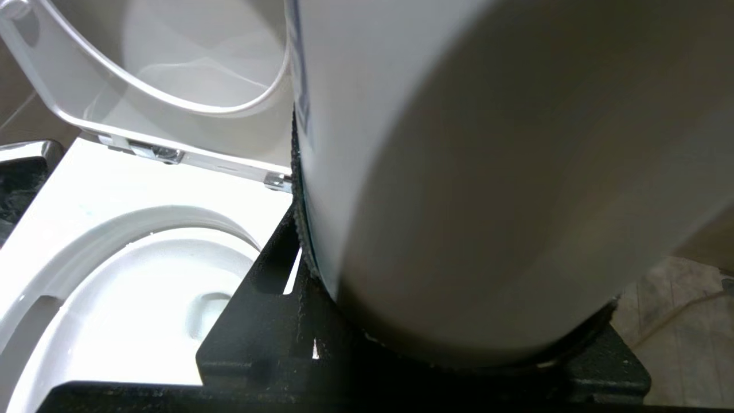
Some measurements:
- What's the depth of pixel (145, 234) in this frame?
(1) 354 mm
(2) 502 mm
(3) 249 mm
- 2
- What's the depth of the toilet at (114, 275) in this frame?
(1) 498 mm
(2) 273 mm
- 1
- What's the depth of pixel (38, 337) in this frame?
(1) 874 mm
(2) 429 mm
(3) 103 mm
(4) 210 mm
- 2
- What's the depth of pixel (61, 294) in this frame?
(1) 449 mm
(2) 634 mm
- 1
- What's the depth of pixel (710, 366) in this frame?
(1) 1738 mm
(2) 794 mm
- 2
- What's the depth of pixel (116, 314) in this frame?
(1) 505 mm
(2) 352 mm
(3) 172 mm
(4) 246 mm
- 1
